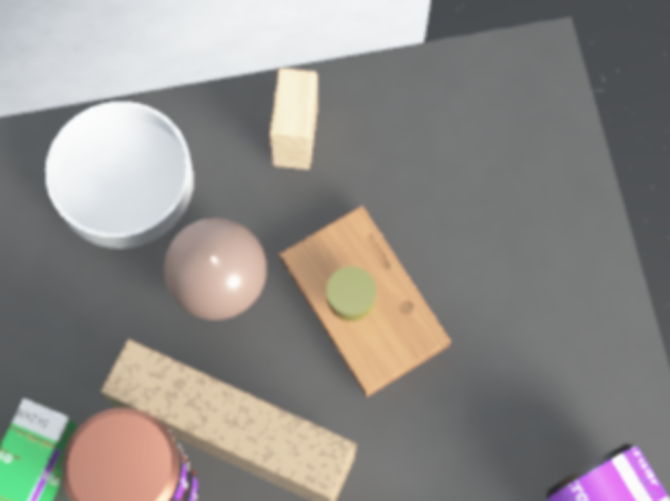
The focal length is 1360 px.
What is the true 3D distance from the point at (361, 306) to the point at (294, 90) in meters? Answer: 0.15
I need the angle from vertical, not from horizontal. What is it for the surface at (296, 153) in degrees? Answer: 0
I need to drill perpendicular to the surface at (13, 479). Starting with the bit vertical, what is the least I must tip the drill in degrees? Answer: 0
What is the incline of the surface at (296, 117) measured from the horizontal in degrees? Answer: 0
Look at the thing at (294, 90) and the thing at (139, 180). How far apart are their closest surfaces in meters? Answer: 0.06
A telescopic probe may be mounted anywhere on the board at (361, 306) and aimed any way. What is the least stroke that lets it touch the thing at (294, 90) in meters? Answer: 0.05
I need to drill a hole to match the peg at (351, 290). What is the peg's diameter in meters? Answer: 0.03
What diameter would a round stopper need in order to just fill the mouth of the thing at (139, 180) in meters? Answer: 0.09
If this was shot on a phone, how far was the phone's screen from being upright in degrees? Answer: 74
